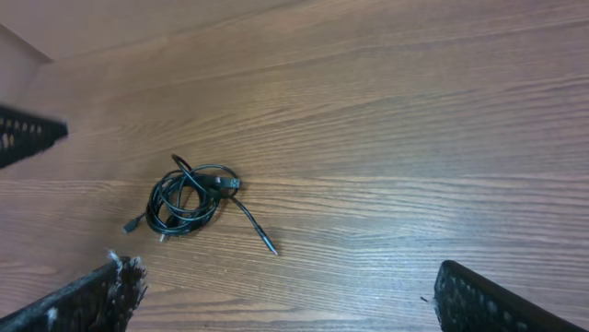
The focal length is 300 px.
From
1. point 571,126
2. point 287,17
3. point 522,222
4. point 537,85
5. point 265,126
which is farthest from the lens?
point 287,17

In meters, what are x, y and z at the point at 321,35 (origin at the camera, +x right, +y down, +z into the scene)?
(0.053, -0.226, 0.523)

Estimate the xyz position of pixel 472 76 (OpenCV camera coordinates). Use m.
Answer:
(0.239, -0.117, 0.391)

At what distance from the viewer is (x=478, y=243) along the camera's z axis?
31.0 cm

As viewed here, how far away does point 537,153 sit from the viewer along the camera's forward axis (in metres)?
0.326

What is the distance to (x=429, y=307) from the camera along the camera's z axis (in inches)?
11.88

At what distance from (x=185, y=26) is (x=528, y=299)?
0.763 m

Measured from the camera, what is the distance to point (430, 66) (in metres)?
0.419

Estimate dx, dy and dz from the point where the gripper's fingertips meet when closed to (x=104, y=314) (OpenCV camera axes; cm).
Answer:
(-4.8, 0.3, -1.9)

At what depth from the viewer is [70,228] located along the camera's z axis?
54.0cm

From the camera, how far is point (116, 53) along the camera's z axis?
0.761 metres

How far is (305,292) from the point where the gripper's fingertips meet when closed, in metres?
0.281

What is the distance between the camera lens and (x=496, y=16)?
1.367 ft

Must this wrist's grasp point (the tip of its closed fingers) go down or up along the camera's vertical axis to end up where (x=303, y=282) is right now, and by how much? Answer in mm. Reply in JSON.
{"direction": "down", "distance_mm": 106}

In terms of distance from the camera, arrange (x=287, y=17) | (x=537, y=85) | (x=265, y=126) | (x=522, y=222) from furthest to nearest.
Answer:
(x=287, y=17), (x=265, y=126), (x=537, y=85), (x=522, y=222)

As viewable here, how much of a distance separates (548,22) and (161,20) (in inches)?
28.13

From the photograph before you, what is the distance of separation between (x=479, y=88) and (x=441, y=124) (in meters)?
0.069

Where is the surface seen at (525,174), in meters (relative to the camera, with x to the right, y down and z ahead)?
(0.254, 0.011, 0.321)

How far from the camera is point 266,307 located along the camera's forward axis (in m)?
0.359

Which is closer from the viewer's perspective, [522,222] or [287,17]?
[522,222]

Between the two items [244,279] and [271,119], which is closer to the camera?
[244,279]

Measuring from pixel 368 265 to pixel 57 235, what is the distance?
0.558 m

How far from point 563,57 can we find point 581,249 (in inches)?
9.12

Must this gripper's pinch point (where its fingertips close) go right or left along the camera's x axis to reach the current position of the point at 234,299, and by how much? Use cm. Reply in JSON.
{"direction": "left", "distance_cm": 7.3}

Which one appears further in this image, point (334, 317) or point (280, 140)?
point (280, 140)

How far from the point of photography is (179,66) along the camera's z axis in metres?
0.635

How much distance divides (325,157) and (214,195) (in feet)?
0.555
